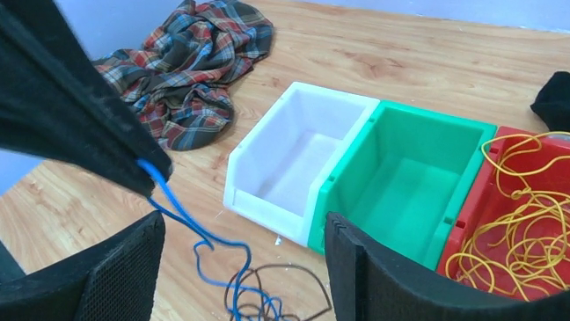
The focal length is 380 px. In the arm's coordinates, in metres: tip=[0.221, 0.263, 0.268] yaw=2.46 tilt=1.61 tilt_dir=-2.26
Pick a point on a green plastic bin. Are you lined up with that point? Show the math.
Green plastic bin: pixel (410, 174)
Spot straight below the gripper: below the picture
Offset right in the picture ≈ 0.121 m
Offset up in the picture ≈ 0.216 m
Picture right, in the arm's axes = (cos(yaw), sin(yaw)) = (cos(2.46), sin(2.46)) = (-0.777, 0.630)
Picture up, in the arm's axes = (-sin(yaw), cos(yaw)) = (-0.630, -0.777)
Move = offset right * picture right + offset up * picture up = 0.121 * (-0.777, 0.630) + 0.216 * (-0.630, -0.777) = (-0.230, -0.092) m
New position = tip + move = (0.221, 0.263) + (-0.230, -0.092) = (-0.009, 0.171) m
Length of the move = sqrt((-0.230)^2 + (-0.092)^2) = 0.248 m
Lined up (within 0.02 m)? 0.248 >= 0.02, so no
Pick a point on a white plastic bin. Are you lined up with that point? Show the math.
White plastic bin: pixel (295, 152)
Spot straight below the gripper: below the picture
Offset right in the picture ≈ -0.012 m
Offset up in the picture ≈ 0.286 m
Picture right, in the arm's axes = (cos(yaw), sin(yaw)) = (cos(2.46), sin(2.46)) = (-0.777, 0.630)
Picture up, in the arm's axes = (-sin(yaw), cos(yaw)) = (-0.630, -0.777)
Move = offset right * picture right + offset up * picture up = -0.012 * (-0.777, 0.630) + 0.286 * (-0.630, -0.777) = (-0.171, -0.230) m
New position = tip + move = (0.221, 0.263) + (-0.171, -0.230) = (0.050, 0.033) m
Length of the move = sqrt((-0.171)^2 + (-0.230)^2) = 0.287 m
Lined up (within 0.02 m)? 0.287 >= 0.02, so no
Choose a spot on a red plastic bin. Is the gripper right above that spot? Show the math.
Red plastic bin: pixel (472, 209)
Spot straight below the gripper: below the picture
Offset right in the picture ≈ 0.142 m
Offset up in the picture ≈ 0.105 m
Picture right, in the arm's axes = (cos(yaw), sin(yaw)) = (cos(2.46), sin(2.46)) = (-0.777, 0.630)
Picture up, in the arm's axes = (-sin(yaw), cos(yaw)) = (-0.630, -0.777)
Move = offset right * picture right + offset up * picture up = 0.142 * (-0.777, 0.630) + 0.105 * (-0.630, -0.777) = (-0.176, 0.008) m
New position = tip + move = (0.221, 0.263) + (-0.176, 0.008) = (0.045, 0.271) m
Length of the move = sqrt((-0.176)^2 + 0.008^2) = 0.176 m
Lined up (within 0.02 m)? 0.176 >= 0.02, so no
